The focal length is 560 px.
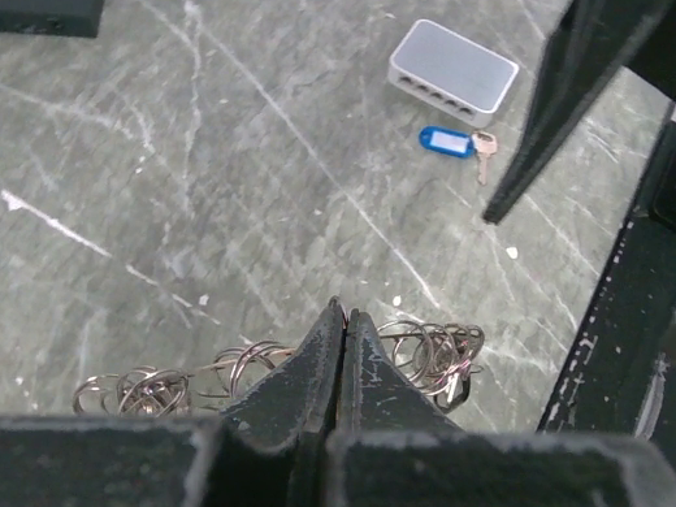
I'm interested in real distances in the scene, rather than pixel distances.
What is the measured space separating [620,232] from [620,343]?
0.10 m

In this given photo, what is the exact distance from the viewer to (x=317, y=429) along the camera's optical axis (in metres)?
0.07

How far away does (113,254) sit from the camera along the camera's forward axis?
0.42m

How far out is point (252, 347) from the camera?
0.40 meters

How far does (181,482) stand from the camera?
33 mm

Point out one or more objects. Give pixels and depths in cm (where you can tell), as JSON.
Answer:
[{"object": "loose blue key", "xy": [449, 142], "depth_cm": 48.3}, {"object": "keyring", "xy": [436, 356]}, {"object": "pale box", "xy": [454, 68], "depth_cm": 49.5}]

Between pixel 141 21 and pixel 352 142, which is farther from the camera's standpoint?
pixel 141 21

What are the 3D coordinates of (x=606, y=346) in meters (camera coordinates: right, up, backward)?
(0.209, -0.072, -0.422)

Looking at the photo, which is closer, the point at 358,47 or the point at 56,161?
the point at 56,161

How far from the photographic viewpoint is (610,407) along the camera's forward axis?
40.3 centimetres

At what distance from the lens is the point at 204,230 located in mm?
436

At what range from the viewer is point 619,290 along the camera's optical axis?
44.1 centimetres

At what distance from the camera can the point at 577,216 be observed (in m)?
0.47

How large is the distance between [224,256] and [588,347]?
287 millimetres

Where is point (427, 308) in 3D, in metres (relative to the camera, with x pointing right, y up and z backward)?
(0.068, -0.042, -0.425)

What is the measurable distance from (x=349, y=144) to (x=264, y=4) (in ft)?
0.56

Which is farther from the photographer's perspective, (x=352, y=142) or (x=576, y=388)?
(x=352, y=142)

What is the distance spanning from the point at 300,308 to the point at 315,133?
0.16m
